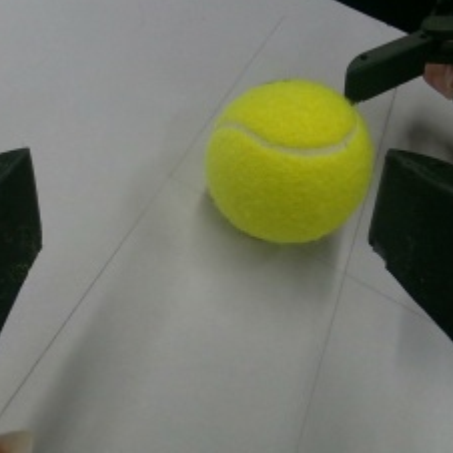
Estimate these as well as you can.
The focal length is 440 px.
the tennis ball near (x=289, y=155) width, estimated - 6.2 centimetres.
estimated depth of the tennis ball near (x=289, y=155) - 15.1 centimetres.
